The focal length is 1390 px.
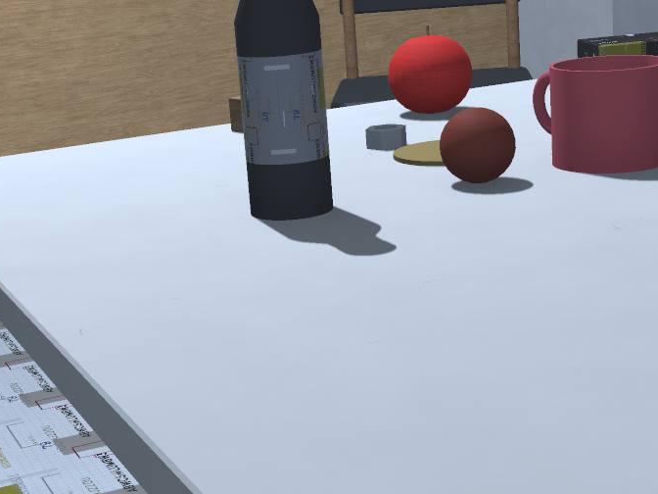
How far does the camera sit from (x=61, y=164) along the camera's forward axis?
1262mm

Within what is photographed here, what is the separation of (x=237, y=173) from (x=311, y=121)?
0.201 metres

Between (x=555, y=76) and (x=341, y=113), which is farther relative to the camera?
(x=341, y=113)

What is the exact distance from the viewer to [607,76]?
1.031 metres

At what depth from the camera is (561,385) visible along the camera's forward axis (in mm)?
621

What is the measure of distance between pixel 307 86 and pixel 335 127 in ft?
1.264

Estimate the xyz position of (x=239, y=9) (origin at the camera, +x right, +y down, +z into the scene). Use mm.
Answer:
(-62, -165, 960)

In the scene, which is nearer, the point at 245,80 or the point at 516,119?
the point at 245,80

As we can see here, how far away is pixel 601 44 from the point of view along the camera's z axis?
3.842ft

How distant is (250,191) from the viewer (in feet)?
3.254

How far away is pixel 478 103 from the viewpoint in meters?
1.426

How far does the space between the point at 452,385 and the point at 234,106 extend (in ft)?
2.514

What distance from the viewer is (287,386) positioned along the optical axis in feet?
2.115

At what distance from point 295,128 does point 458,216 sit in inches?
5.03

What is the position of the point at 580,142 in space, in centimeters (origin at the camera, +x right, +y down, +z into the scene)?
(18.9, -7.9, 105.3)

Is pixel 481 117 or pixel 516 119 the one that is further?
pixel 516 119

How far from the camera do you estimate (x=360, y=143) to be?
1.250 metres
